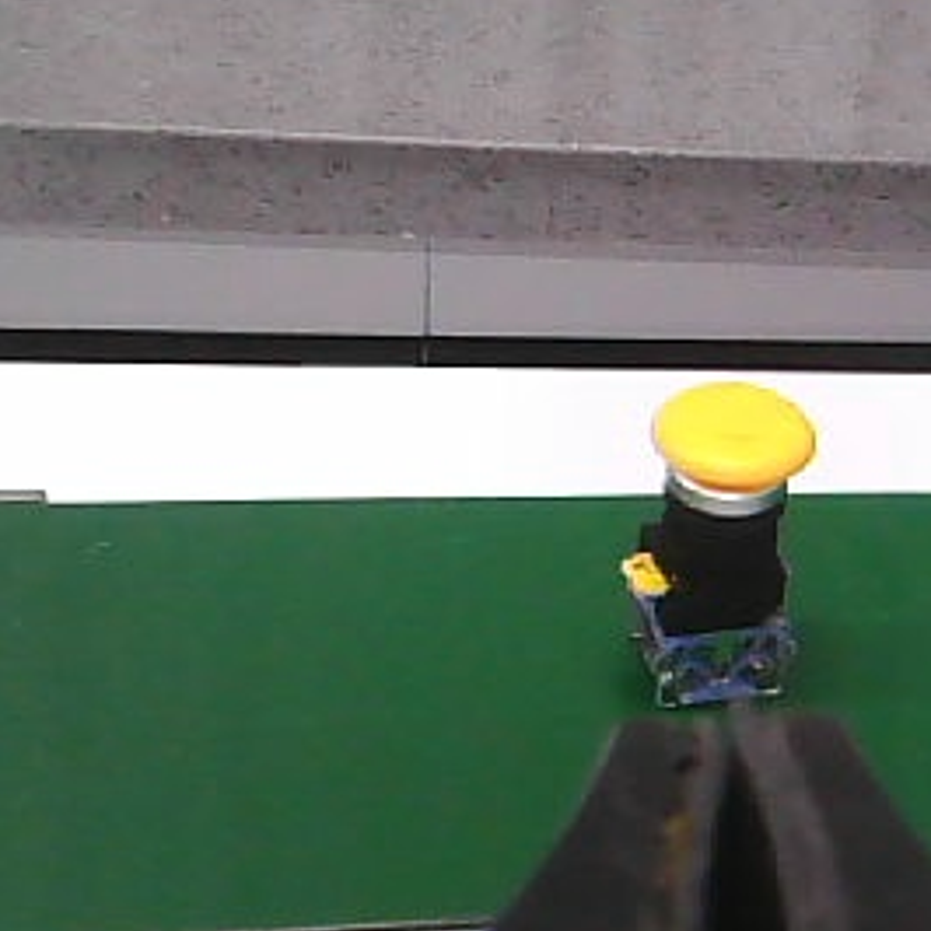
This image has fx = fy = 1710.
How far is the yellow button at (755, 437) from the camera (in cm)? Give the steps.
True size ~ 3.7 cm
Edges: (656, 437), (813, 437)
Size in the image = 813 - 656 = 157 px
Distance = focal length * true size / size in the image = 1710 * 3.7 / 157 = 40.3 cm
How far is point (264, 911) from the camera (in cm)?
35.4
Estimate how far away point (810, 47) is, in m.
0.712
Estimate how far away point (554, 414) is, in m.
0.636
